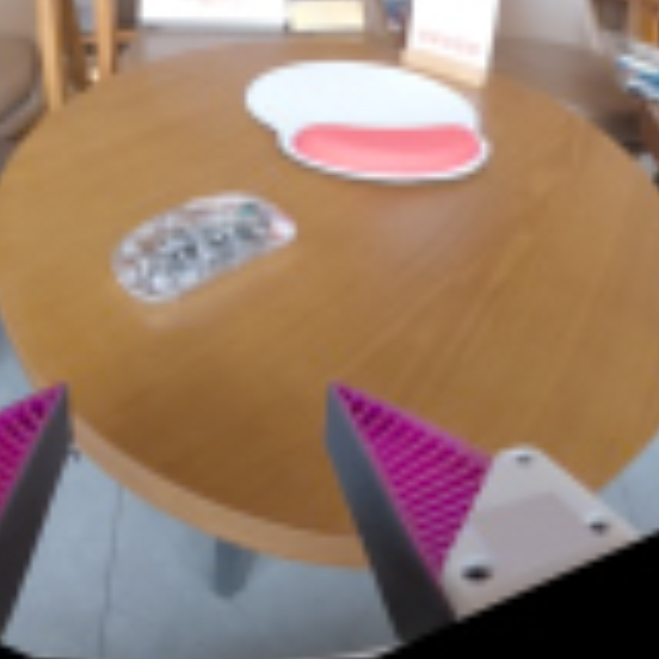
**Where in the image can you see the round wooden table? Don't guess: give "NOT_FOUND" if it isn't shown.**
column 378, row 335

